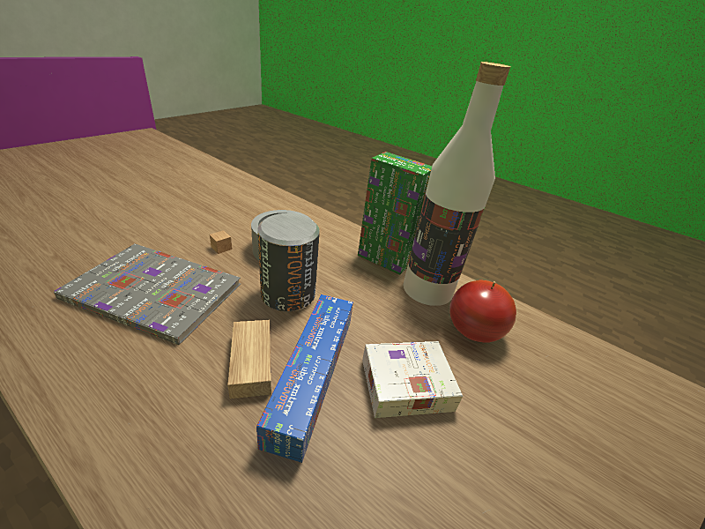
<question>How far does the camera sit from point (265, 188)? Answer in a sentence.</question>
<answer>The distance between the camera and point (265, 188) comes out to 768 millimeters.</answer>
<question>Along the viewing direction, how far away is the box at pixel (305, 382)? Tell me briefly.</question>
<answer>The box at pixel (305, 382) sits 340 millimeters from the camera.</answer>
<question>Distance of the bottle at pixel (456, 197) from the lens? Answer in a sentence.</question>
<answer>Along the camera's viewing axis, the bottle at pixel (456, 197) is 418 millimeters out.</answer>
